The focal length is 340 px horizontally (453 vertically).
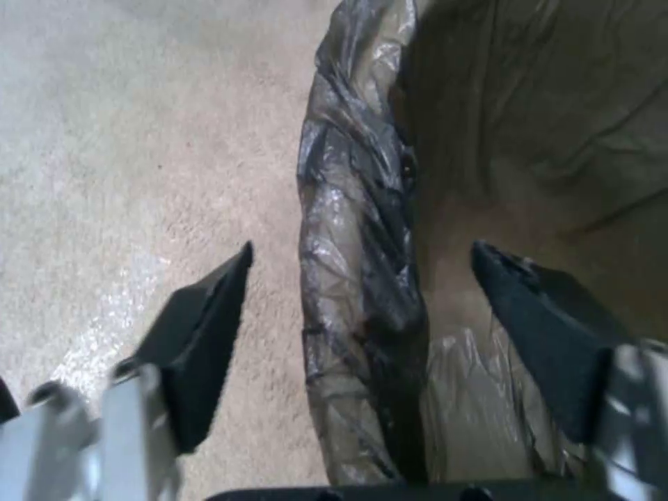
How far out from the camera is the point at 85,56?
1.625ft

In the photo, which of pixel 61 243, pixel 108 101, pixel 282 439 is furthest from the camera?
pixel 108 101

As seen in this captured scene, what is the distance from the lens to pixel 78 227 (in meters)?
0.40

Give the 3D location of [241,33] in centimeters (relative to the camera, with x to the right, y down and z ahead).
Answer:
(-13.8, -24.9, 50.5)

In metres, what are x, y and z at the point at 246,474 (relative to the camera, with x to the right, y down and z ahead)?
(-0.081, 0.154, 0.313)

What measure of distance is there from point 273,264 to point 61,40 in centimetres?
44.3

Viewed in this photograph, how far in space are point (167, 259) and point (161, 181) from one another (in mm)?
85

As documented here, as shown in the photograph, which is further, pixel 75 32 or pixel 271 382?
pixel 75 32

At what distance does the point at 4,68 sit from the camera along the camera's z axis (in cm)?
48.5

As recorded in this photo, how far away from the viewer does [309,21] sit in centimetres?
50.3

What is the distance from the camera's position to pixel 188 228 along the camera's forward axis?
40.1 cm

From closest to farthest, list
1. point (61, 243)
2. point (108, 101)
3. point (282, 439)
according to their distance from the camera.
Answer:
1. point (282, 439)
2. point (61, 243)
3. point (108, 101)

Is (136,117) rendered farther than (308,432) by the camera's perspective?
Yes

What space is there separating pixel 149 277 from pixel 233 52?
0.27 m

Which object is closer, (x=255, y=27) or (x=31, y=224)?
(x=31, y=224)

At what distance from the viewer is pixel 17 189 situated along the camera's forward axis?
1.381ft

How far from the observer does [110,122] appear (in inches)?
17.92

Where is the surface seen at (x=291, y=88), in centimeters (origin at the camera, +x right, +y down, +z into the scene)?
(-5.7, -17.1, 46.6)

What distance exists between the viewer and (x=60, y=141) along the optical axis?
445 mm

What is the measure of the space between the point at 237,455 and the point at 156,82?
39.7 cm

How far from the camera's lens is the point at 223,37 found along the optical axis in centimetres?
50.3

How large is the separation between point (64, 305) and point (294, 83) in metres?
0.34

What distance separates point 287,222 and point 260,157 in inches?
3.18
